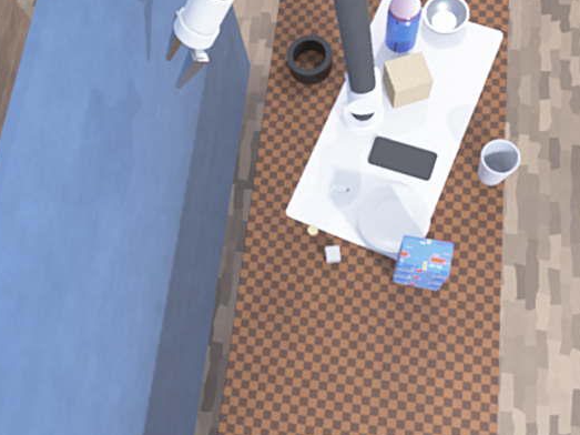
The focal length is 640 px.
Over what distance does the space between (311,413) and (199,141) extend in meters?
0.797

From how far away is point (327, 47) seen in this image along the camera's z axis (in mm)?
1436

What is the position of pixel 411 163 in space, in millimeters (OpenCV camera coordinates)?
(263, -116, 1385)

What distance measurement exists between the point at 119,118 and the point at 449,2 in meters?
0.810

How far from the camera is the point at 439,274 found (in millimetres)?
1166

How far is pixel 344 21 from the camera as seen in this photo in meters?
1.027

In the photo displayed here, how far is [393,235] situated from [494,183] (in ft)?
0.779

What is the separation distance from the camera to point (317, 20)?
1.512 m

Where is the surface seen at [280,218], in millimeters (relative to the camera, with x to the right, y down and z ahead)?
(-22, 1, 1387)

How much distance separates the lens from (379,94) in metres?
1.284

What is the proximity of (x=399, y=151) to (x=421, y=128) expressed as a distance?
3.02 inches

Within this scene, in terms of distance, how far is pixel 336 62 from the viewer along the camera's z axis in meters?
1.477

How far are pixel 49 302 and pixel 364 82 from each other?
2.261ft

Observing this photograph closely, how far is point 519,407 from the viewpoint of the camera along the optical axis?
6.310 feet

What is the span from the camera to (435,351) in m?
1.284

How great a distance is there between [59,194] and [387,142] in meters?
0.727

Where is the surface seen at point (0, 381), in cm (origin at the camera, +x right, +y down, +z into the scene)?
(-38.9, 22.0, 85.3)

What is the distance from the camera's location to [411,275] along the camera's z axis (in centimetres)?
122.8
